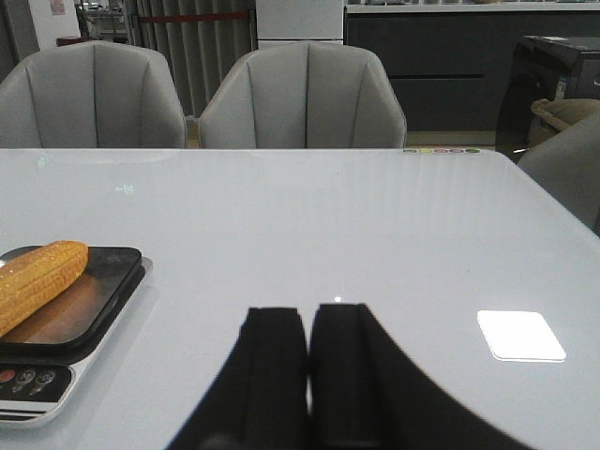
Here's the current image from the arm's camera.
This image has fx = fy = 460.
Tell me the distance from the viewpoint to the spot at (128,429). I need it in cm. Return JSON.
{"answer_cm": 30.9}
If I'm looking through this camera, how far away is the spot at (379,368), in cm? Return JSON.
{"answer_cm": 8.5}
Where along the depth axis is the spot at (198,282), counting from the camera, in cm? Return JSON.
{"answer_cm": 46.8}
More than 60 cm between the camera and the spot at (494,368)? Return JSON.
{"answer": false}
